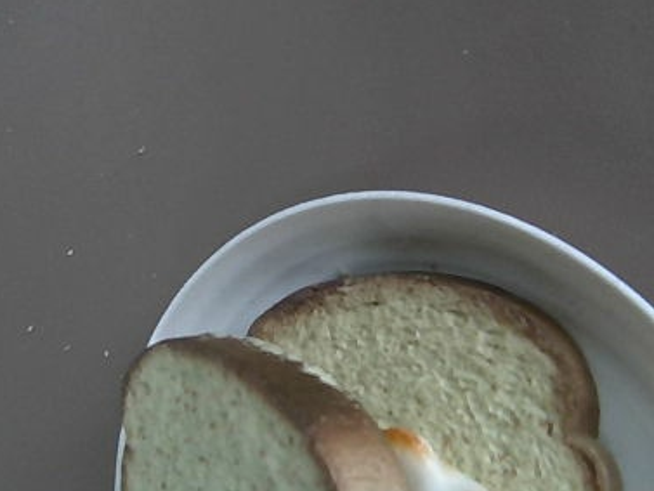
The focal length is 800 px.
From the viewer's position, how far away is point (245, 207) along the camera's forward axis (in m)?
0.265

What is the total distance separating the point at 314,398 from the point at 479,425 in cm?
5.6

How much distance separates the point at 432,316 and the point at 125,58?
0.161 m

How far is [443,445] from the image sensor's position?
0.201 metres

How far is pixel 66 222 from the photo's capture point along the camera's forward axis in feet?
1.036

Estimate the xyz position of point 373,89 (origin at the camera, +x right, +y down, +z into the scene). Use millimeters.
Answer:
(14, -46, 239)

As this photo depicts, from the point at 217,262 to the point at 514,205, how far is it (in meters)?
0.087

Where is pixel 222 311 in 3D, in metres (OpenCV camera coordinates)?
(-0.033, 0.021, 0.249)

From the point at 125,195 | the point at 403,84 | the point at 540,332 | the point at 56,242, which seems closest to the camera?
the point at 540,332

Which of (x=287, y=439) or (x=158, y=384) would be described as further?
(x=158, y=384)

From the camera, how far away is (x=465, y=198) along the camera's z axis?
0.731 feet

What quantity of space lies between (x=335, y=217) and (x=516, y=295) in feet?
0.169

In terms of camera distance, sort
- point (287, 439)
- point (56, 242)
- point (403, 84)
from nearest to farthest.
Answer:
point (287, 439), point (403, 84), point (56, 242)

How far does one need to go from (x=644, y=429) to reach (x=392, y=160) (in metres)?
0.099

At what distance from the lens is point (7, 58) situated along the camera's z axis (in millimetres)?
336

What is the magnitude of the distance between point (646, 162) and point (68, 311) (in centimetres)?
22.1

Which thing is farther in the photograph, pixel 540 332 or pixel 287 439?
pixel 540 332

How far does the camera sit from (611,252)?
0.202 m

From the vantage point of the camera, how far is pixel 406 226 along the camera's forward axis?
212mm

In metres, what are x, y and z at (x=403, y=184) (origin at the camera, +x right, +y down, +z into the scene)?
(0.022, -0.018, 0.233)

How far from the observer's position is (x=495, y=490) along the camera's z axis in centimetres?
19.5

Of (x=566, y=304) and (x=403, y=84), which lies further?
(x=403, y=84)

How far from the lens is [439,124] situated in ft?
0.745
